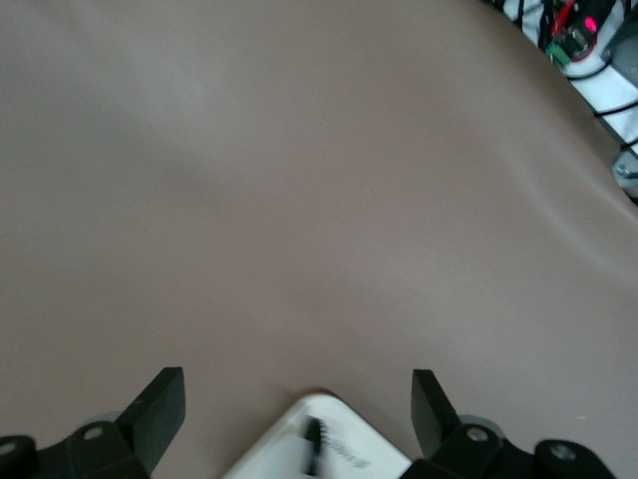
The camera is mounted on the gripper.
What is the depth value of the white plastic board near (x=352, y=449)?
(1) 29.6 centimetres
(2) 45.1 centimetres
(2) 45.1 centimetres
